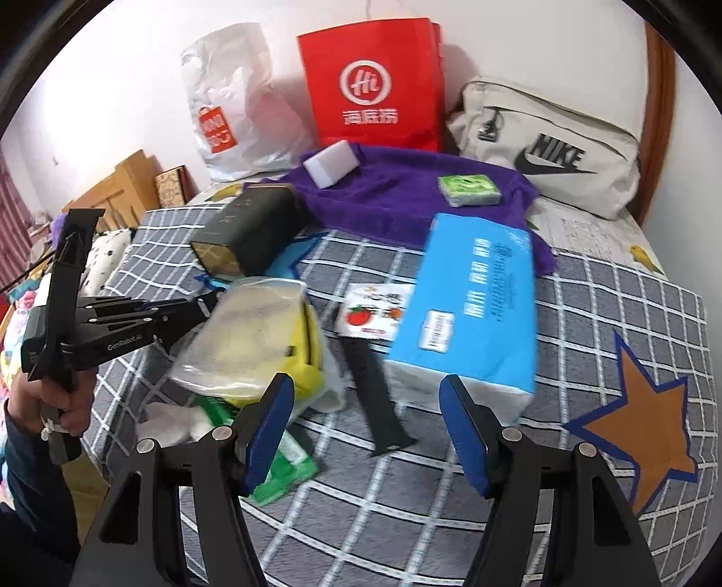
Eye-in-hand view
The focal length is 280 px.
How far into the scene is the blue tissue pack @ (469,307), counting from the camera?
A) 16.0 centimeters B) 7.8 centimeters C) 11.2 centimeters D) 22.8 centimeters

A) 16.0 centimeters

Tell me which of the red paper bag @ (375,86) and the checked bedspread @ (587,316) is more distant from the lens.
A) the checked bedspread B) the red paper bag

B) the red paper bag

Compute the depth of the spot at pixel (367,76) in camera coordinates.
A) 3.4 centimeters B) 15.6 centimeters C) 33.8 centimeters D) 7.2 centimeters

C) 33.8 centimeters

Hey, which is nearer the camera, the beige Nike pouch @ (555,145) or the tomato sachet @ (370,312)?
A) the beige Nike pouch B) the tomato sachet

B) the tomato sachet

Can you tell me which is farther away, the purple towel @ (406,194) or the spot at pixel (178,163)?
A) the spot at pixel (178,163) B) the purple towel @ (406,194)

A) the spot at pixel (178,163)

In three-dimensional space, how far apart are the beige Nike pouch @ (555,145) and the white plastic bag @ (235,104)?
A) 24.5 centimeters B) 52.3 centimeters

B) 52.3 centimeters

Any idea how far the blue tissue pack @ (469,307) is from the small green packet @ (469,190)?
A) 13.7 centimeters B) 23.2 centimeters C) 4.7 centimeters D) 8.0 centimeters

B) 23.2 centimeters

